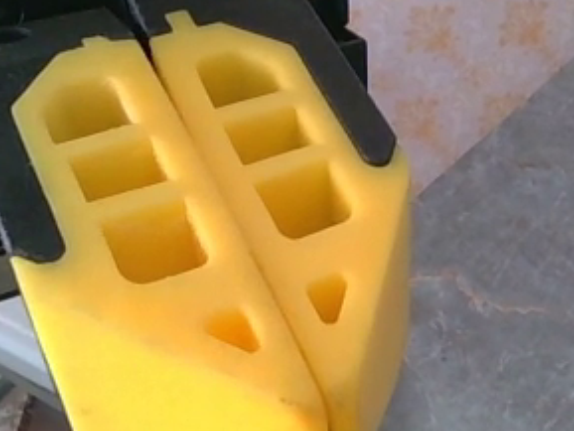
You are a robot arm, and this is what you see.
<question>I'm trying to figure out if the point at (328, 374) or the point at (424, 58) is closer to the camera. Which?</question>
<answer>The point at (328, 374) is closer to the camera.</answer>
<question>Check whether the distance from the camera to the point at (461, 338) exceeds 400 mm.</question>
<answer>Yes.</answer>
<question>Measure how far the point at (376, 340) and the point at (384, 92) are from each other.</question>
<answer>Approximately 693 mm.</answer>
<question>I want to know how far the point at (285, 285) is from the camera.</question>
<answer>90 mm.</answer>
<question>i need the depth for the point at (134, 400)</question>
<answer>Its depth is about 90 mm.</answer>
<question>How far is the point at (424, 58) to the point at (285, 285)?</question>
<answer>approx 696 mm</answer>
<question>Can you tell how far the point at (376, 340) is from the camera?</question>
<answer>It's roughly 90 mm from the lens.</answer>
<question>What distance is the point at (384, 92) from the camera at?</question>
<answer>It's about 764 mm away.</answer>
